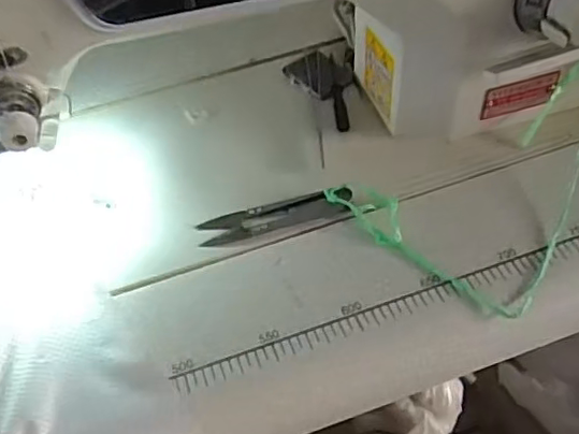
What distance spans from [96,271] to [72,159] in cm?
10.3

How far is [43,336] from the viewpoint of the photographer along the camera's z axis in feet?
1.17

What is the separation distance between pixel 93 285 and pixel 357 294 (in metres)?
0.15

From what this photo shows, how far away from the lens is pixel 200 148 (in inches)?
17.81

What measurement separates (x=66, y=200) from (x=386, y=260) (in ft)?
0.70

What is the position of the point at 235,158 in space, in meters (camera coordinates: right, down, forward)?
(-0.037, -0.040, 0.443)

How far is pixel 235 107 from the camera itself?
1.555 ft

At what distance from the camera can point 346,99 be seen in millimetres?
470

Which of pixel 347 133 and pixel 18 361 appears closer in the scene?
pixel 18 361

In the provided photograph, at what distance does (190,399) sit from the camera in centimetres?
33.7

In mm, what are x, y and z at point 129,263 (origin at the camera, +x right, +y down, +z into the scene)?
(-97, 28, 390)

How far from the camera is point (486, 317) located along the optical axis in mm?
356

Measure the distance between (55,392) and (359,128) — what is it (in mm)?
259

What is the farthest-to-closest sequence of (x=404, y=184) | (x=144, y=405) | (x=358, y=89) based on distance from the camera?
1. (x=358, y=89)
2. (x=404, y=184)
3. (x=144, y=405)

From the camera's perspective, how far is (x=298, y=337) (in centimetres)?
35.5

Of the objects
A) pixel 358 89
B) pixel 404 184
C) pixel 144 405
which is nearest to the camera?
pixel 144 405

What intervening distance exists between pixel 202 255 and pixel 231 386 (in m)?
0.09

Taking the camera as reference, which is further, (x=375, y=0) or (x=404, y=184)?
(x=404, y=184)

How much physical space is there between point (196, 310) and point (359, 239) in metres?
0.11

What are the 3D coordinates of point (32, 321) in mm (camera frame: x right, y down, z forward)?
(-145, 59, 361)

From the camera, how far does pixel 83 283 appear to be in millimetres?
380

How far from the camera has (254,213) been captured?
411mm

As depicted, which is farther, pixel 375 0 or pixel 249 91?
pixel 249 91
